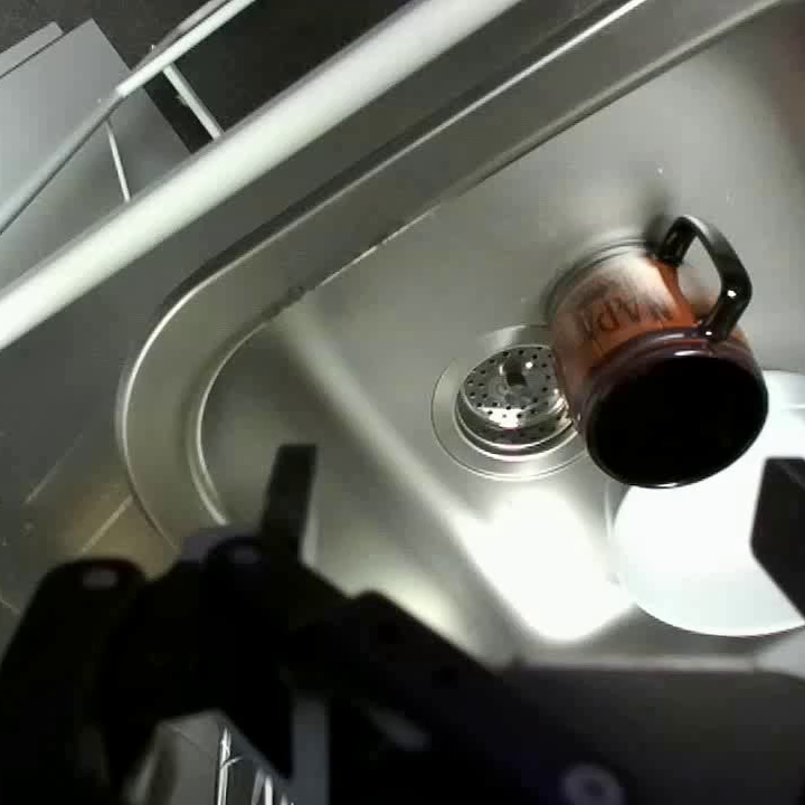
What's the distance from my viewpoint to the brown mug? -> It's roughly 15 inches from the lens.
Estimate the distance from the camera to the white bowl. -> About 21 inches from the camera.
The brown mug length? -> I make the brown mug about 5 inches.
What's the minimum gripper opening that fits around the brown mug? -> Probably around 3 inches.
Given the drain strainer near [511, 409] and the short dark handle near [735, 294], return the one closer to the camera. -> The short dark handle is nearer.
